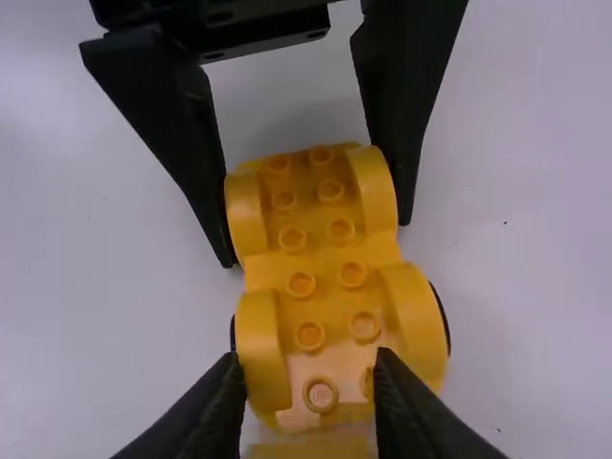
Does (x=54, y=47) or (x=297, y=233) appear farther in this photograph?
(x=54, y=47)

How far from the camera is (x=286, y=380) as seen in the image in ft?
0.33

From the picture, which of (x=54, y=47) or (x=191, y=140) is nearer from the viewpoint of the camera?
(x=191, y=140)

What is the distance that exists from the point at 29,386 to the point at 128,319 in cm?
3.8

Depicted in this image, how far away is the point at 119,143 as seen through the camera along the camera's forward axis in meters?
0.18

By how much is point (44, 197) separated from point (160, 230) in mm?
63

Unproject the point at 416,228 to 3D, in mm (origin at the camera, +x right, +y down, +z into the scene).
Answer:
(44, -2, 150)

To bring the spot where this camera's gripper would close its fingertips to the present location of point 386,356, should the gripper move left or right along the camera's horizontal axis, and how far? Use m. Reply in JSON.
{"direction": "right", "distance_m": 0.018}

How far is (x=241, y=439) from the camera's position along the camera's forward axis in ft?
0.38

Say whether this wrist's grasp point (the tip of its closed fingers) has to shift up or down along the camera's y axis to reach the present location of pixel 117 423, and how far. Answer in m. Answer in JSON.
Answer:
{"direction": "down", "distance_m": 0.027}

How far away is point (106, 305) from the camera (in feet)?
0.47

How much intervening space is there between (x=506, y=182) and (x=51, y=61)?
0.26 metres

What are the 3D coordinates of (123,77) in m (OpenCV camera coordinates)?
(-0.046, -0.039, 0.093)

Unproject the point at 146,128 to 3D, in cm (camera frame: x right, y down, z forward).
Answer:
(-4.4, -2.9, 10.2)

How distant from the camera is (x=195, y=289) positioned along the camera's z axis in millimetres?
143

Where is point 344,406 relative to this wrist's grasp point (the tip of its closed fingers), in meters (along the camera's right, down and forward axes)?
(0.009, 0.011, 0.004)

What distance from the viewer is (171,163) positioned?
0.362ft

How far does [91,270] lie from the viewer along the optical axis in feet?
0.49

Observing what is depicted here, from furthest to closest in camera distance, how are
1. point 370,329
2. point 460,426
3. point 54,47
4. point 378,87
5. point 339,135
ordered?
point 54,47 > point 339,135 > point 378,87 > point 370,329 > point 460,426

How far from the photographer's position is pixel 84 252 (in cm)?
15.5

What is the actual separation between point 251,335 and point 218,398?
31 millimetres

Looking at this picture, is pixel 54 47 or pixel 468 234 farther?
pixel 54 47

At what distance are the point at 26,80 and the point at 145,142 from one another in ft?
0.57

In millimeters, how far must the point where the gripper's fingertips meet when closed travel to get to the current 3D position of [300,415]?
14

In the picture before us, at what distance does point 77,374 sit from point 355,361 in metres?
0.10

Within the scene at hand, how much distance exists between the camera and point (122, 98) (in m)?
0.10

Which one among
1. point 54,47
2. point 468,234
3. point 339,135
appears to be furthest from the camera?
point 54,47
